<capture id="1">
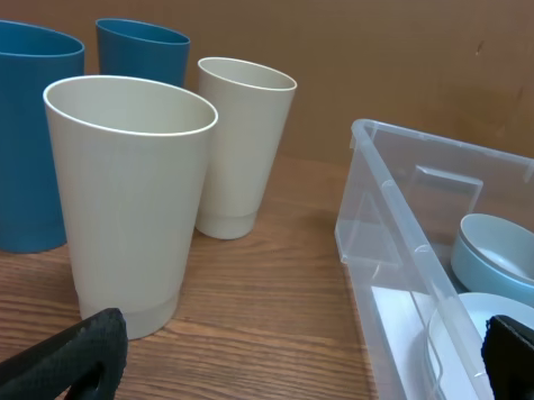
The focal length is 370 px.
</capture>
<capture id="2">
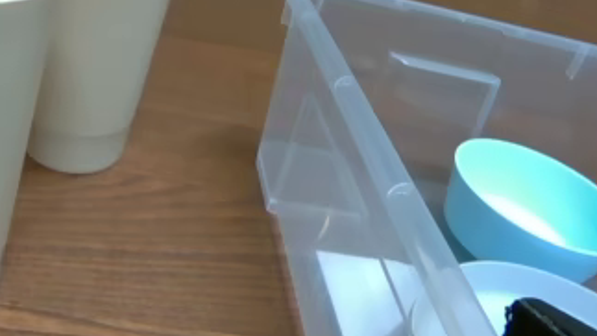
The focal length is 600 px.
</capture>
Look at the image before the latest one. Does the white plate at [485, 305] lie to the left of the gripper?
No.

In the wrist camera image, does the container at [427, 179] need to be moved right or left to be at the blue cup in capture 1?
Left.

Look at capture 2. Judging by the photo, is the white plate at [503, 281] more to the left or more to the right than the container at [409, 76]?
Right.

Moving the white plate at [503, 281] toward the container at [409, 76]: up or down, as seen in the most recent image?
Up.

